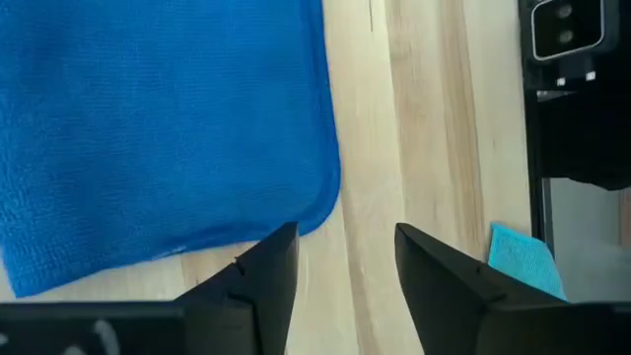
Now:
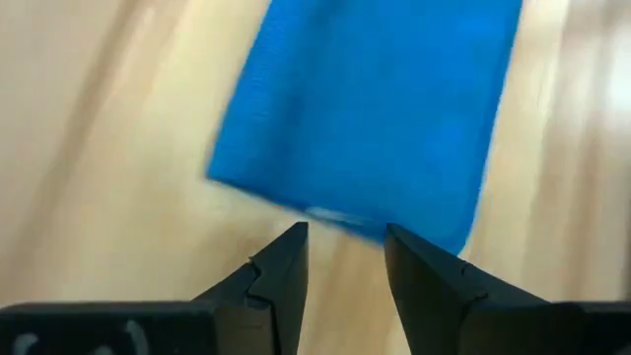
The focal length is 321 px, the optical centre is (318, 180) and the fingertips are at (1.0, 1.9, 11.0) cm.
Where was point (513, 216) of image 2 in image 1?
[381, 161]
